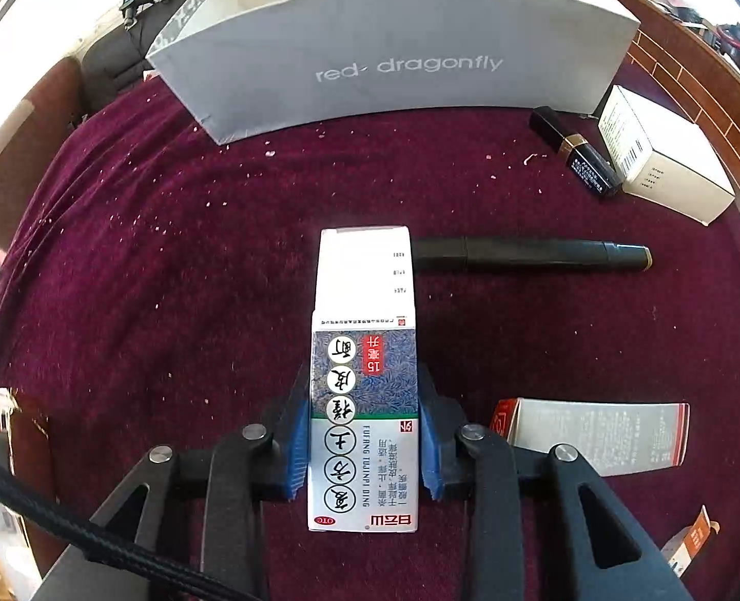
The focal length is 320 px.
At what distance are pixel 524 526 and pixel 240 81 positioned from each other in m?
0.260

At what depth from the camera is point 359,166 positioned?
0.540 feet

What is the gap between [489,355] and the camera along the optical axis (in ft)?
0.399

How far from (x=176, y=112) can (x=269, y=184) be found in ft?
0.567

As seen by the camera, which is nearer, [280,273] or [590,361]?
[590,361]

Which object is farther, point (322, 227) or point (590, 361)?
point (322, 227)

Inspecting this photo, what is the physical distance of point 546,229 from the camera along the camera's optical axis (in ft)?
0.454

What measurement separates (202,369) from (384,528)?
0.108 metres

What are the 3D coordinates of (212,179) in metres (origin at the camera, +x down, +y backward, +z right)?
(-0.079, -0.178, -0.103)

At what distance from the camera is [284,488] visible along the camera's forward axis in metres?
0.062

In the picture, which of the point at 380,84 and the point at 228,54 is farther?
the point at 380,84

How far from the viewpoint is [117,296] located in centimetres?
15.7

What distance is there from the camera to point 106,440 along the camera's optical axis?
0.123 meters

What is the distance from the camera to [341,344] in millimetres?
97

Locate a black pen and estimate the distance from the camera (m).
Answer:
(531, 254), 0.124 m

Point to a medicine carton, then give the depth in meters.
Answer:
(364, 382), 0.092 meters

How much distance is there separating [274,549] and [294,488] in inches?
2.86

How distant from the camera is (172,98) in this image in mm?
240

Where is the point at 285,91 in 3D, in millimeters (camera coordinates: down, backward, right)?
(-122, -150, -49)

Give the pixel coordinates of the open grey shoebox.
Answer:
[392,60]
